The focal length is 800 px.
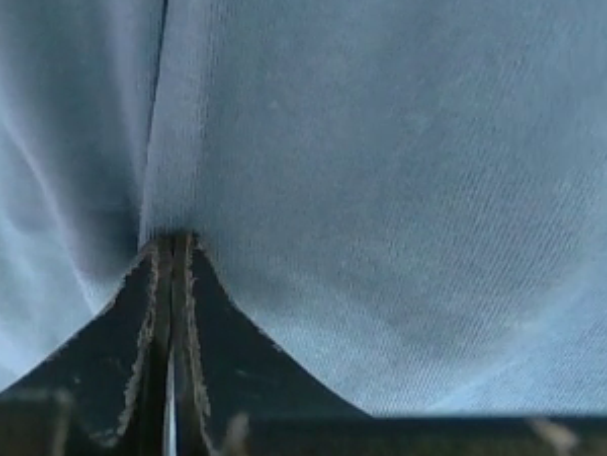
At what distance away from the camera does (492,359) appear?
15.0cm

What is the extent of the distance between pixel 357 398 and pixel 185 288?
0.061 meters

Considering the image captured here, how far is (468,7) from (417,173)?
0.093 feet

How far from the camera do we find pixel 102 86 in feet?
0.413

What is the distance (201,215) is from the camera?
0.446 ft

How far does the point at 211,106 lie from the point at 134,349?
45mm

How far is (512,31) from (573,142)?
0.019 meters

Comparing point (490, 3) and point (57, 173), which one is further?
point (57, 173)

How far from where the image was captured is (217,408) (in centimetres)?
7.4

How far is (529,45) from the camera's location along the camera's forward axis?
108 millimetres

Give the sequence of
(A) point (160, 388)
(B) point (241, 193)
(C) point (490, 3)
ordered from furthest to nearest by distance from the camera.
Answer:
(B) point (241, 193), (C) point (490, 3), (A) point (160, 388)

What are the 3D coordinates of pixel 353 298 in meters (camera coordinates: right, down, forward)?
(0.008, 0.012, 0.145)

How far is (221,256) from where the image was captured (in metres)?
0.142

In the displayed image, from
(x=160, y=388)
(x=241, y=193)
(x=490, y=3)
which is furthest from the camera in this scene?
(x=241, y=193)

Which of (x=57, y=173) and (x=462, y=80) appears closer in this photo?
(x=462, y=80)

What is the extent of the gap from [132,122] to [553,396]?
0.091 metres

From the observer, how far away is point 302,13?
110mm

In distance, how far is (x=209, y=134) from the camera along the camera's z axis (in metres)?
0.124

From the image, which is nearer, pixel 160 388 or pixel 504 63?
pixel 160 388

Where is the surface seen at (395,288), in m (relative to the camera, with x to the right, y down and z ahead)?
(0.015, 0.010, 0.142)

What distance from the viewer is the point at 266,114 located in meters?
0.122

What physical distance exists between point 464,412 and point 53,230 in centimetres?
13.0

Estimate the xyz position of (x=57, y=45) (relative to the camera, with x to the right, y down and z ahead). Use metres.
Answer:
(-0.039, -0.029, 0.120)
